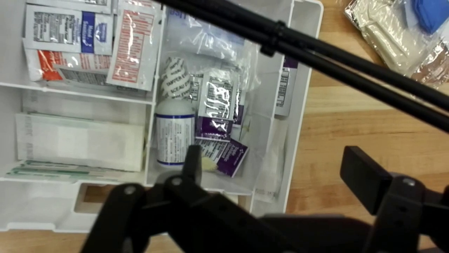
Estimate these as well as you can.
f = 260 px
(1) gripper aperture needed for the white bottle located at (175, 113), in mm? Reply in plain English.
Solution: The true width of the white bottle located at (175, 113) is 32 millimeters.
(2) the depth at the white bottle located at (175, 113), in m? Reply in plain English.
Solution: From the lens, the white bottle located at (175, 113) is about 0.218 meters away.
